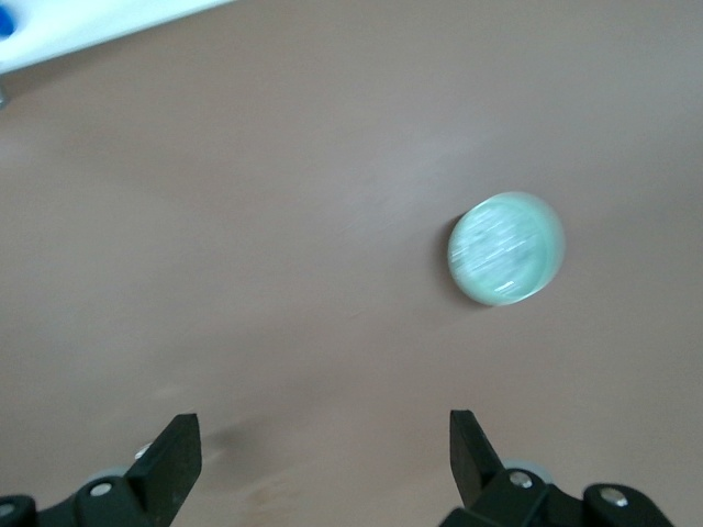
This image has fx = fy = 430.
Q: Estimate the distance from the camera to the surface at (620, 31).
A: 59.5 cm
Q: Depth to the surface at (365, 113), please.
A: 57.0 cm
Q: What distance separates the surface at (616, 158) from the camera?
A: 60.1 cm
